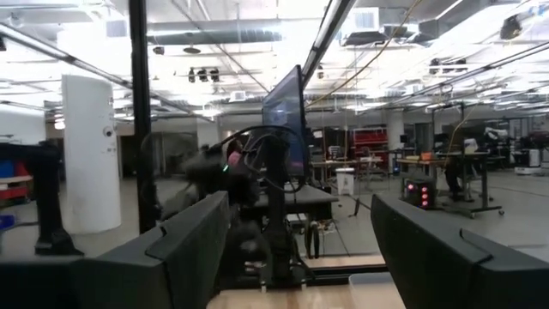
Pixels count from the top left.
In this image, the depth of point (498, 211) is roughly 4392 millimeters.
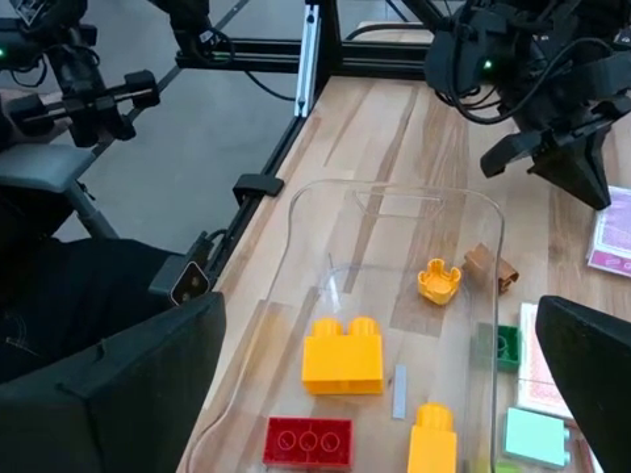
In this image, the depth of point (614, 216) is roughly 397 millimeters.
